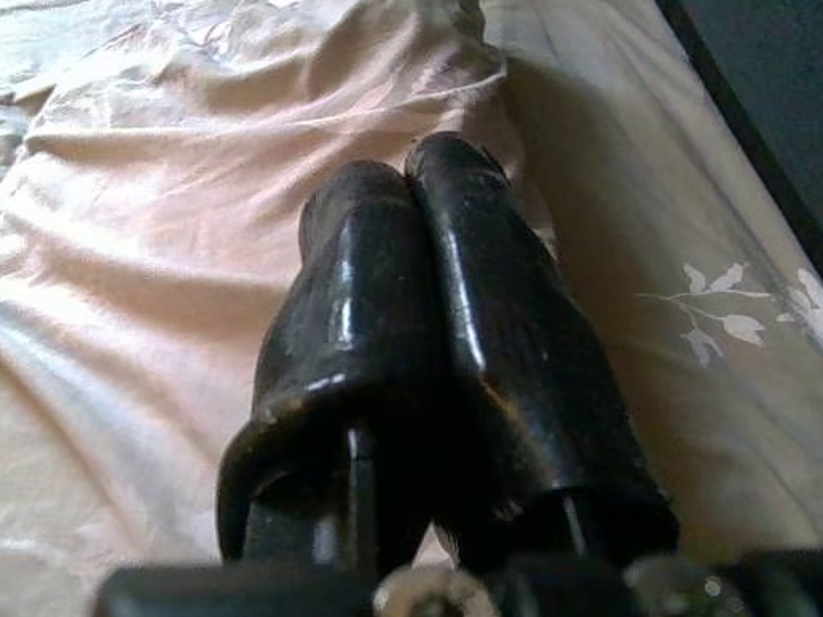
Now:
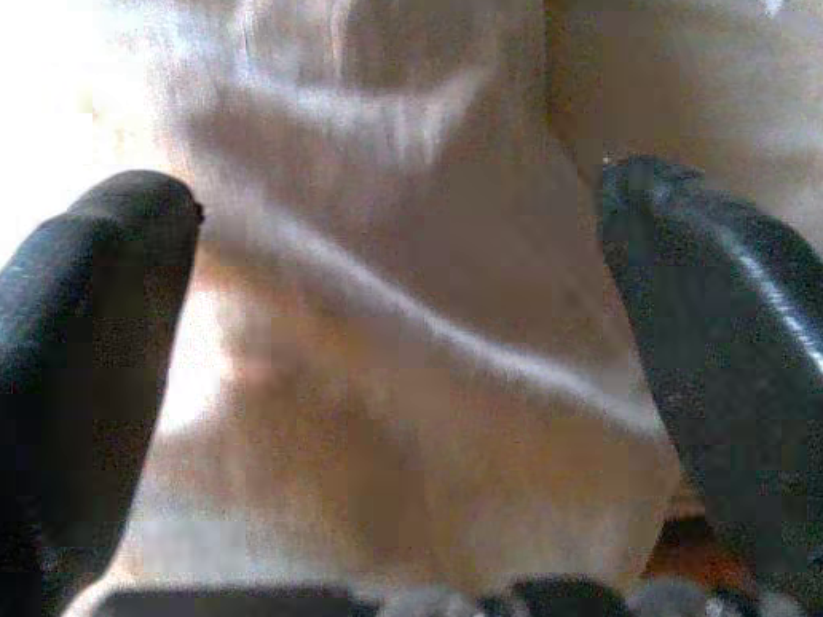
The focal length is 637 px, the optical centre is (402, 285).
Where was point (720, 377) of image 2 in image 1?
on the gripper
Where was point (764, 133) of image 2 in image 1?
[705, 437]
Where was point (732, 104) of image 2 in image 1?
[686, 417]
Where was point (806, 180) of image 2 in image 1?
[731, 470]
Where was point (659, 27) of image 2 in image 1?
[640, 363]
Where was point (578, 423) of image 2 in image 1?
hidden
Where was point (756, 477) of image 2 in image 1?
on the gripper
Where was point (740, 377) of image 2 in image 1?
on the gripper
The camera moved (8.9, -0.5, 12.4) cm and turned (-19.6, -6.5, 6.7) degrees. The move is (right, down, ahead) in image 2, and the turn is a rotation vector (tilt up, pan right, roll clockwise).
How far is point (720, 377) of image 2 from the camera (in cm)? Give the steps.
Same point in image 1: it moves with the camera, so can't triangulate
Depth by eye: about 7.0 cm
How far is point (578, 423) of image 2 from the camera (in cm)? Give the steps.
Same point in image 1: hidden, so can't triangulate
Depth by eye: about 13.8 cm
